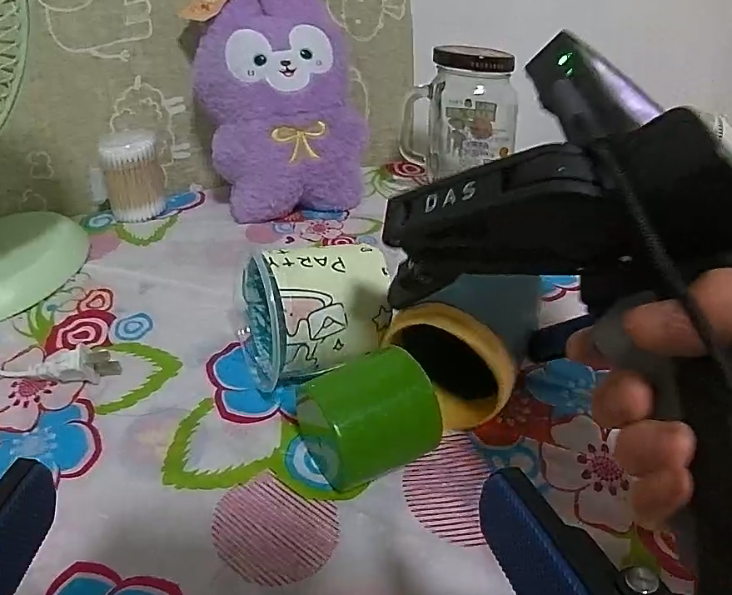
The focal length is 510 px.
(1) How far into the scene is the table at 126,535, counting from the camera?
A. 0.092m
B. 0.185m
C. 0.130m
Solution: B
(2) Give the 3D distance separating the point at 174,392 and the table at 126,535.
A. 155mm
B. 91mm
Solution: B
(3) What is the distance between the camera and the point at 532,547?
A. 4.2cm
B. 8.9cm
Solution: B
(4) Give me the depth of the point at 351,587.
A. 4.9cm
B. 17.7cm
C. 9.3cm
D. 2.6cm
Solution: B
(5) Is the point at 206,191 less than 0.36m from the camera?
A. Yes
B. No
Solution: B
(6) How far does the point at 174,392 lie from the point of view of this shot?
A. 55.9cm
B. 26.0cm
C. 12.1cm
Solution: B
